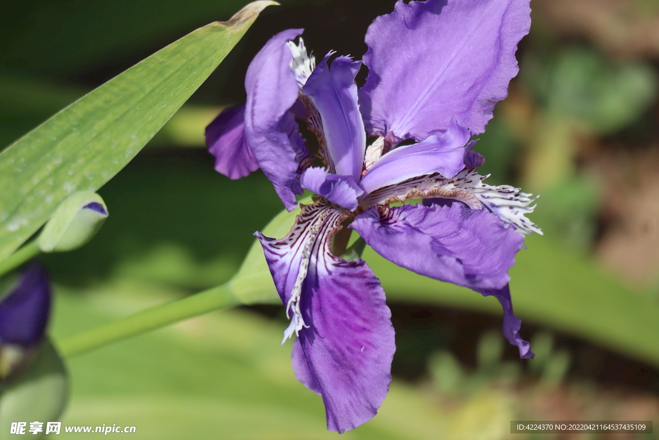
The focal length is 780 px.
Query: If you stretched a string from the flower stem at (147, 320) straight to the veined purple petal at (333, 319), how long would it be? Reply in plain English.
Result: I'd say 5.1 centimetres.
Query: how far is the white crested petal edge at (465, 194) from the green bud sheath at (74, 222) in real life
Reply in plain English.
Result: It comes to 9.2 centimetres.
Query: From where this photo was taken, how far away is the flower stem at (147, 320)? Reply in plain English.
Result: Around 19.3 centimetres.
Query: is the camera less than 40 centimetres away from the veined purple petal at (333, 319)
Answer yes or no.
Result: yes
